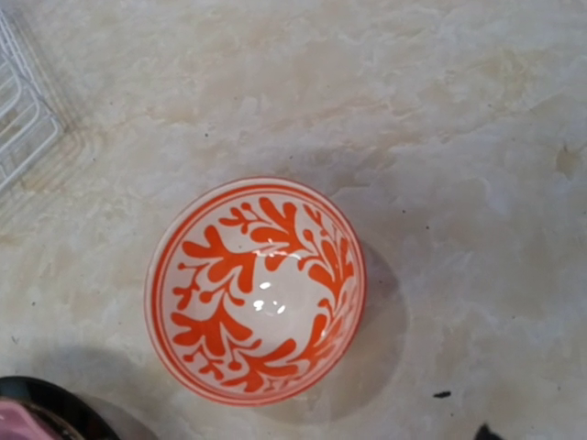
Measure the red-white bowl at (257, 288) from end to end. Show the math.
Physical span ≈ 11.4 cm
Endpoints: (255, 177), (255, 406)
Apparent span = 406 - 177 = 229 px
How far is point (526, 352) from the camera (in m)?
0.23
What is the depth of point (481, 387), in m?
0.23
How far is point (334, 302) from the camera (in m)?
0.25
